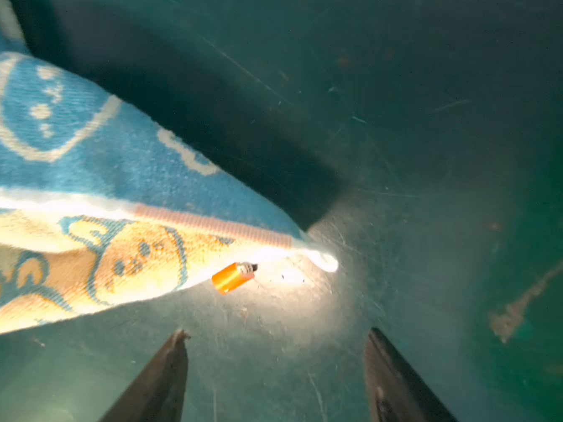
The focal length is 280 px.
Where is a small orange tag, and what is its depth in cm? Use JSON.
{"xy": [233, 277], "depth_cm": 14.4}
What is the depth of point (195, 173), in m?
0.11
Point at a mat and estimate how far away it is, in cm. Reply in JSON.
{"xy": [475, 171], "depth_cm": 12.2}
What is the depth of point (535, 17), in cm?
10.3
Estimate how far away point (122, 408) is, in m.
0.06
